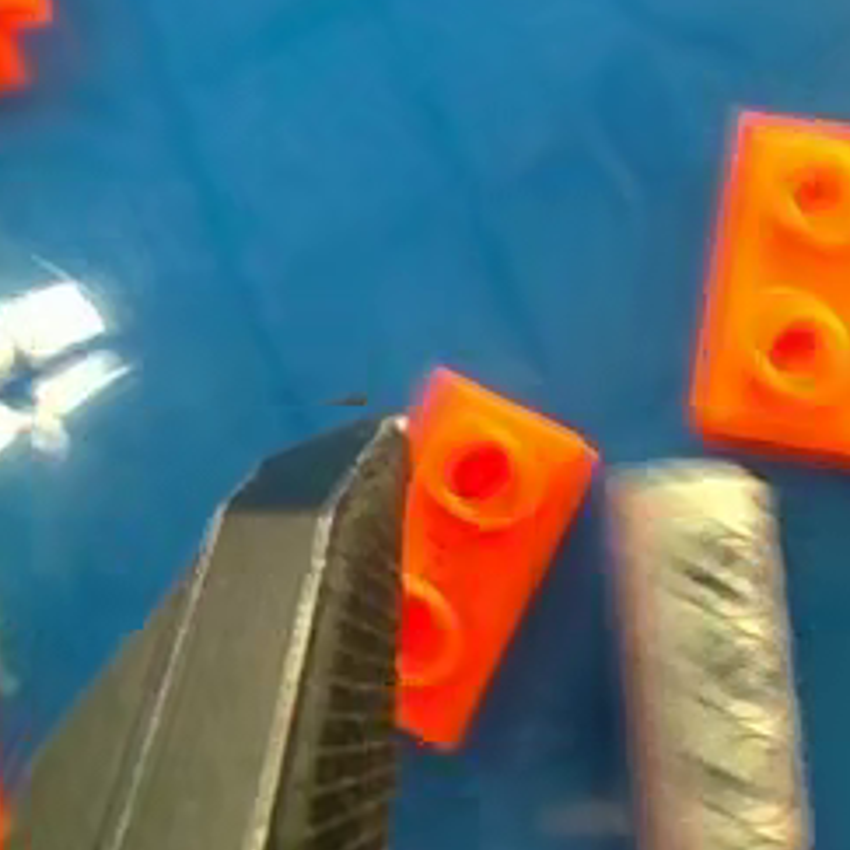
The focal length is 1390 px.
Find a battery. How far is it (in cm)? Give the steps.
Position in the image: (718, 743)
Opposite edges: (632, 757), (803, 743)
Span in the image = √((803 − 632)² + (757 − 743)²) = 172 px
Physical span ≈ 1.5 cm
Distance from the camera = focal length × physical span ÷ span in the image = 1390 × 1.5 ÷ 172 = 12.1 cm
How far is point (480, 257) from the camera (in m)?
0.14
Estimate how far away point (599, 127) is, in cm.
14.7
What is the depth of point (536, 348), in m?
0.14
